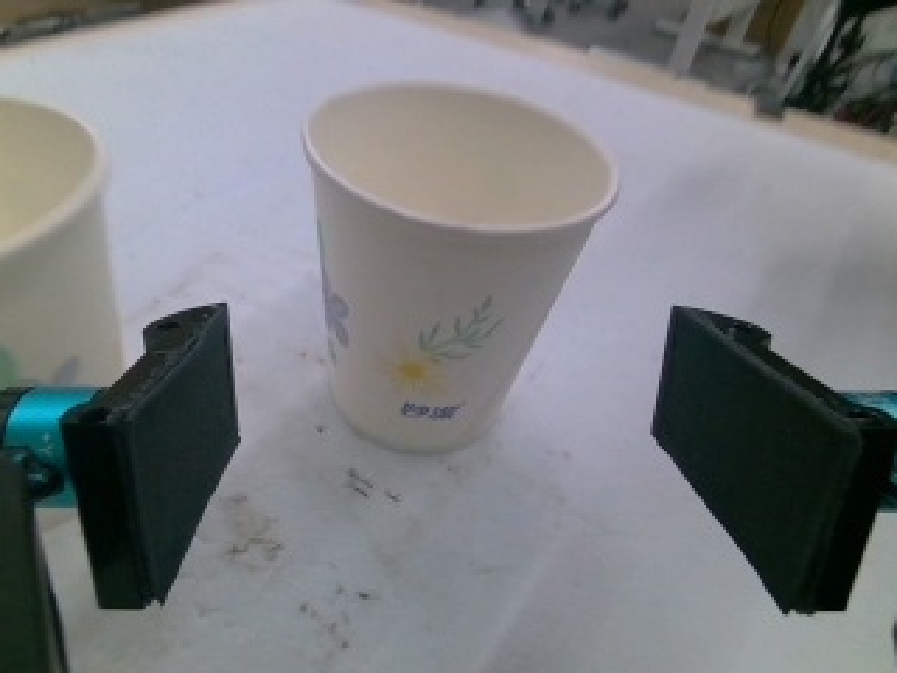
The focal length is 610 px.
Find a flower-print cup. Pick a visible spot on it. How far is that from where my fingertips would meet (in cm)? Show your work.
Where the fingertips would meet: at (444, 376), depth ≈ 11.4 cm
Flower-print cup: at (463, 186), depth ≈ 16.8 cm
Ahead = object depth - fingertip depth = 16.8 - 11.4 = 5.4 cm
Right of the fingertips ≈ 1.0 cm
Down from the fingertips ≈ -4.9 cm
Distance = sqrt(ahead^2 + right^2 + down^2) = sqrt(5.4^2 + 1.0^2 + (-4.9)^2) = 7.4 cm
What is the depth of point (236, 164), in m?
0.286
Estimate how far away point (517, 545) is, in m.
0.154
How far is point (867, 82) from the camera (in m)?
2.267
